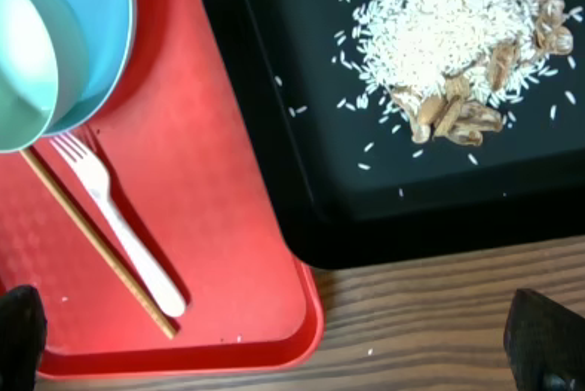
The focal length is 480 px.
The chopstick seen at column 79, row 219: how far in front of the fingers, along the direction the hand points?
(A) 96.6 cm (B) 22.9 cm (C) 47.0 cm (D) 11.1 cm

B

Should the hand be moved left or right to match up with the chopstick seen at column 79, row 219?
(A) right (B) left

B

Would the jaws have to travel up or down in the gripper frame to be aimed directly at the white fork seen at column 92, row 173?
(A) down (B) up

A

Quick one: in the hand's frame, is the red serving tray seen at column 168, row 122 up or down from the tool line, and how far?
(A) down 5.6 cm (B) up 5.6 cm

A

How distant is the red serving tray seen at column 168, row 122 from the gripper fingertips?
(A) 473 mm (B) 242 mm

B

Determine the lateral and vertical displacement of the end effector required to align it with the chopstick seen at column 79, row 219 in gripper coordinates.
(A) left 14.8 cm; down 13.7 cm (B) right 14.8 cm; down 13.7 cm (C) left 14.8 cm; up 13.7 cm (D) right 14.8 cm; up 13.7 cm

A

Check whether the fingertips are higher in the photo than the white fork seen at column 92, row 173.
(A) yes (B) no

B

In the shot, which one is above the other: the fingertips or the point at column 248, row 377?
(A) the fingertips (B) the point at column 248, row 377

A

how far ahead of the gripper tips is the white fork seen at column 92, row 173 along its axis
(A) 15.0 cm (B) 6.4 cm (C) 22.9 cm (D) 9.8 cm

C

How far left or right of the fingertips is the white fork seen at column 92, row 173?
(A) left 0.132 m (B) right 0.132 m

A

